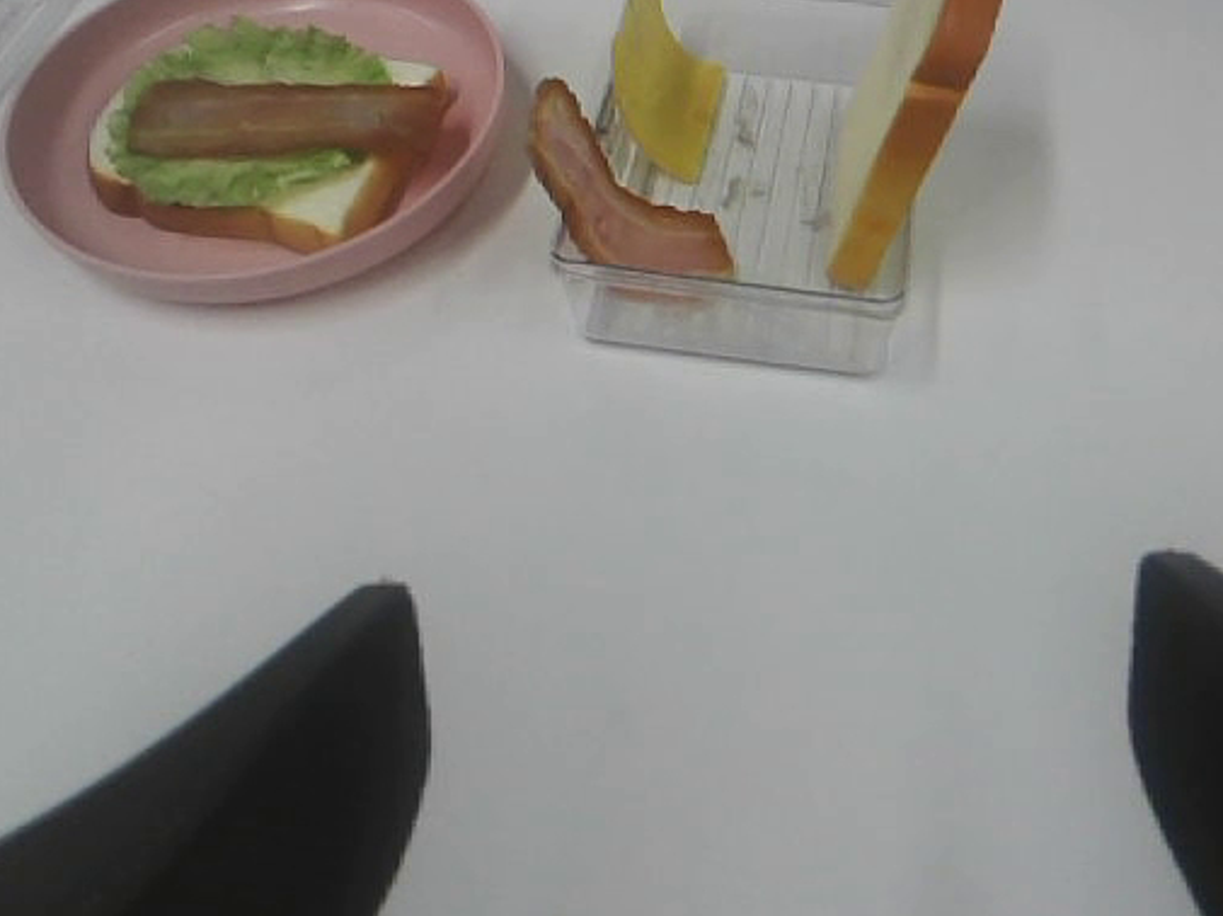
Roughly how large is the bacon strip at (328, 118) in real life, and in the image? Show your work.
True size ~ 12.5 cm
Edges: (131, 118), (439, 118)
Size in the image = 439 - 131 = 308 px
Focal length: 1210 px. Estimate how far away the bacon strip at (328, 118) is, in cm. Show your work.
Distance = focal length * true size / size in the image = 1210 * 12.5 / 308 = 49.1 cm
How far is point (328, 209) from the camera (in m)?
0.483
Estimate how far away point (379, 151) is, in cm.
49.7
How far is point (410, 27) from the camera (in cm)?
57.6
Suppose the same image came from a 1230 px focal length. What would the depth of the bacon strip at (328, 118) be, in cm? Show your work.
Distance = focal length * true size / size in the image = 1230 * 12.5 / 308 = 49.9 cm
